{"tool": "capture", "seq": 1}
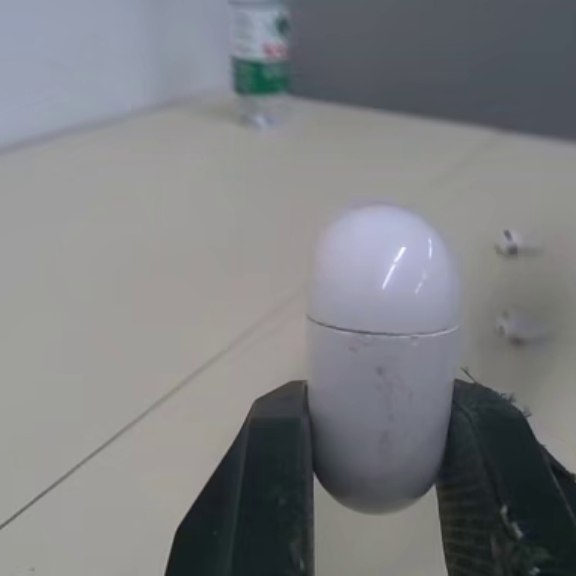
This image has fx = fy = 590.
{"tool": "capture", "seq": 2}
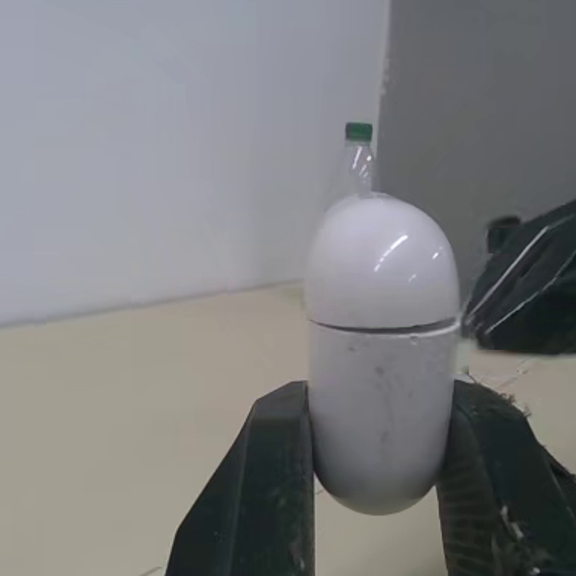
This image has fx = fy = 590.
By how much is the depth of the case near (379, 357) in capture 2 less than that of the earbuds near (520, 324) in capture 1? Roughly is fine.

10 inches

